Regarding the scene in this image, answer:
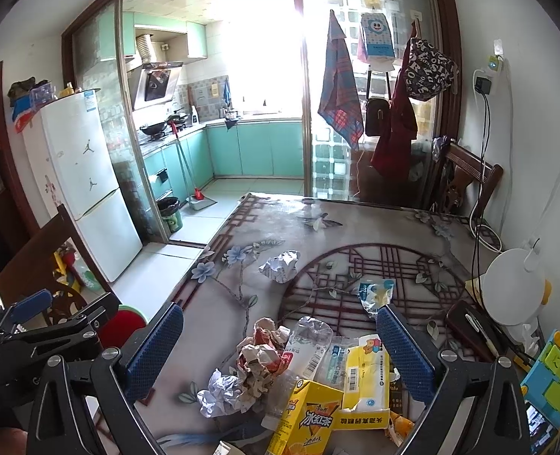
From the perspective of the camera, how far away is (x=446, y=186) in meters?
0.849

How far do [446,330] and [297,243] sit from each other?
39.7 centimetres

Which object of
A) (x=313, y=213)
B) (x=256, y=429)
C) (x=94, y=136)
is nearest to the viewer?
(x=256, y=429)

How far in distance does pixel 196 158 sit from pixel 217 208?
735 mm

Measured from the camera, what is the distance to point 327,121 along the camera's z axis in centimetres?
103.6

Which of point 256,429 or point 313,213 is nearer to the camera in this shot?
point 256,429

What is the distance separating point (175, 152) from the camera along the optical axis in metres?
2.096

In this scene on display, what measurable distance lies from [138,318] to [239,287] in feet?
1.021

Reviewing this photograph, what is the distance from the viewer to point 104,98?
1223 mm

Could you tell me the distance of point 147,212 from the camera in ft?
5.779

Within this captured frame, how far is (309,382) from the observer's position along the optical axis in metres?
0.226

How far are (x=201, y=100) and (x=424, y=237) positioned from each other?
337.9 centimetres

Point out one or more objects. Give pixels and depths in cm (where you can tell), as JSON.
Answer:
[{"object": "yellow drink carton", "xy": [306, 424], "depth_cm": 19.3}, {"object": "yellow tissue pack", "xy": [364, 383], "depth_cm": 24.0}, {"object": "squashed clear bottle", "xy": [308, 345]}, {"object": "dark flat case", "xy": [465, 326], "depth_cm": 30.8}, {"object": "crumpled foil ball", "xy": [280, 266], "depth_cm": 44.9}, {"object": "white round lamp", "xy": [512, 284]}]

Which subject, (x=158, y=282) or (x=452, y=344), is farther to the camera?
(x=158, y=282)

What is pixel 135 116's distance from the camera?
2.016 meters

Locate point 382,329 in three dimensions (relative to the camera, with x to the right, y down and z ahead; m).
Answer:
(0.052, 0.051, 0.101)

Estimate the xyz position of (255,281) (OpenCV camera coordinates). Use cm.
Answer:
(-5.1, 11.3, 47.6)

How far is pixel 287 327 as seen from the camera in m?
0.382
